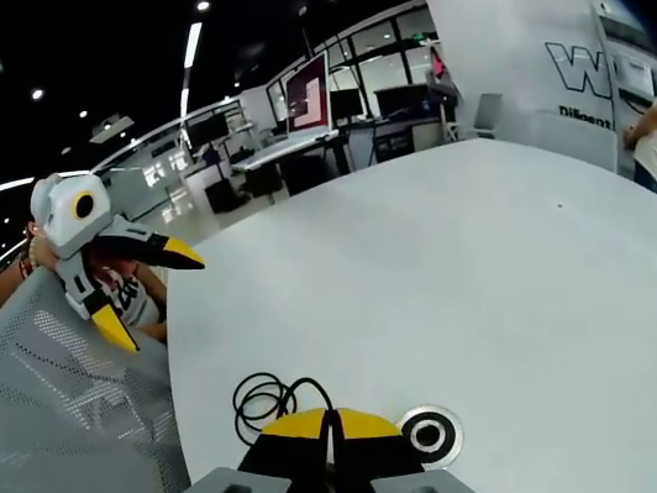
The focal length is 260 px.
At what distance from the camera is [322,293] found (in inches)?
10.49

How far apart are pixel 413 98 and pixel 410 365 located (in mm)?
3263

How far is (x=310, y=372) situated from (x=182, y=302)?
0.241 m

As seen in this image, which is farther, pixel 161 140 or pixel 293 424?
pixel 161 140

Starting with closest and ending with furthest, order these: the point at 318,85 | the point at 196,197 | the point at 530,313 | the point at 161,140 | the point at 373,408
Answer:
the point at 373,408 < the point at 530,313 < the point at 318,85 < the point at 196,197 < the point at 161,140

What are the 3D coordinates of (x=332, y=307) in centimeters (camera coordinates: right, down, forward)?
(0.4, 5.7, 24.4)

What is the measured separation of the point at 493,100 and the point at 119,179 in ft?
19.371

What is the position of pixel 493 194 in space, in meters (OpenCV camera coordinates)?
(0.290, -0.101, 0.393)

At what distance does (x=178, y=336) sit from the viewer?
0.849 ft

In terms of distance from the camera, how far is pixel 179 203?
4302 millimetres

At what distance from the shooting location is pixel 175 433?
161 millimetres

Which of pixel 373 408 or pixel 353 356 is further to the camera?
pixel 353 356

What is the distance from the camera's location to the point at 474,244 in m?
0.278

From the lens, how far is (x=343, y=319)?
0.226 meters

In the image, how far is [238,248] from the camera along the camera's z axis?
16.71 inches

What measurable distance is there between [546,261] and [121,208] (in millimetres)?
5823

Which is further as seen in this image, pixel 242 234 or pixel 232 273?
pixel 242 234

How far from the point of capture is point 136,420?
0.144 metres

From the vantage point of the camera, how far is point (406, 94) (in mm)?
2719

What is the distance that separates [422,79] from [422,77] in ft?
0.118

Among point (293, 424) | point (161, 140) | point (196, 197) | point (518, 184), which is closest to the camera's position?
point (293, 424)

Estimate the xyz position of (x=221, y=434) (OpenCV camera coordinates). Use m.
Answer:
(-0.081, 0.136, 0.145)

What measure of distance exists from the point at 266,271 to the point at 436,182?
14.81 inches
